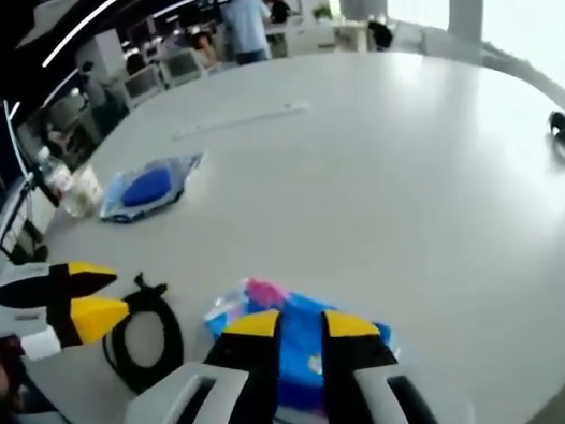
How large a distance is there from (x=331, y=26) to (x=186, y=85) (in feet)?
8.664

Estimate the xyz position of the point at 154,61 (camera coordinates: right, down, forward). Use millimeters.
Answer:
(-1668, -1892, 2072)

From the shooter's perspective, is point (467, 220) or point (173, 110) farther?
point (173, 110)

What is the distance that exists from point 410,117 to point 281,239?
33.7 cm

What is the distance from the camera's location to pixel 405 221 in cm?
21.8

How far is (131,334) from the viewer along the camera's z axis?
18.4 cm

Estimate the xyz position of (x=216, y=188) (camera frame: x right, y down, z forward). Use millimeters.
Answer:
(-92, -33, 306)

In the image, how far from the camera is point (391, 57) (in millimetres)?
679

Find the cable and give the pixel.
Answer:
(143, 339)

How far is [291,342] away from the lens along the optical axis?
0.499 feet

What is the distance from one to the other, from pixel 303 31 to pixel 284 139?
2894 millimetres

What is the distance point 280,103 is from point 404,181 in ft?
1.062

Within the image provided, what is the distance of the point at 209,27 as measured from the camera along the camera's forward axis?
2.257 metres

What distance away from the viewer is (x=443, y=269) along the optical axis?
174mm

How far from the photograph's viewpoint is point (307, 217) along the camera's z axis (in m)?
0.246

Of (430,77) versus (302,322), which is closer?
(302,322)

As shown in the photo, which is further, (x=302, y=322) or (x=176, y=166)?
(x=176, y=166)

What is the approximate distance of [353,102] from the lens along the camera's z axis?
41.3cm

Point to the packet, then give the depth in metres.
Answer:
(299, 365), 0.138 metres
